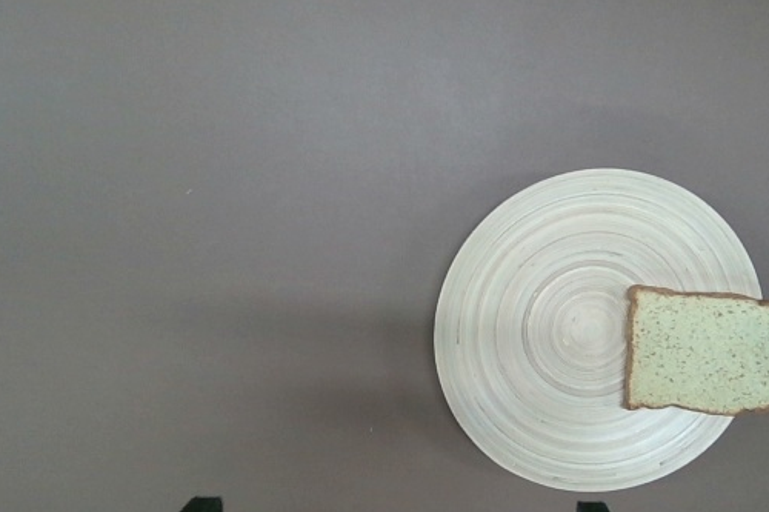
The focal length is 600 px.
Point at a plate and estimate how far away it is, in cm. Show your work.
Position in the image: (549, 326)
Edges: (554, 488), (628, 171)
Size in the image = √((628 - 554)² + (488 - 171)²) = 326 px
True size ≈ 29.6 cm
Depth = focal length · true size / size in the image = 600 · 29.6 / 326 = 54.5 cm
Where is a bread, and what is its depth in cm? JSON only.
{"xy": [709, 352], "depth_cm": 52.8}
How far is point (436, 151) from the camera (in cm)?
53.9
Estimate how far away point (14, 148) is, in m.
0.52
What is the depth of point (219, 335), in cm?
55.6
